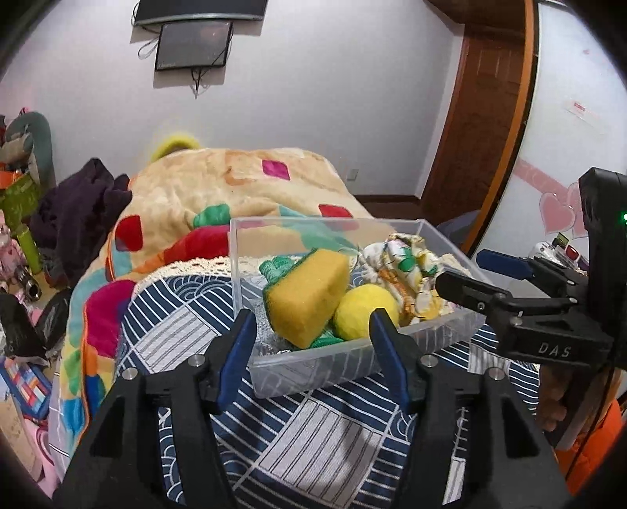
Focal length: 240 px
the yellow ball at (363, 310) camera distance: 6.4 in.
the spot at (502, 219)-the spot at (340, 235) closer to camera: The spot at (340, 235).
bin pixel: (449, 243)
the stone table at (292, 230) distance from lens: Not in view.
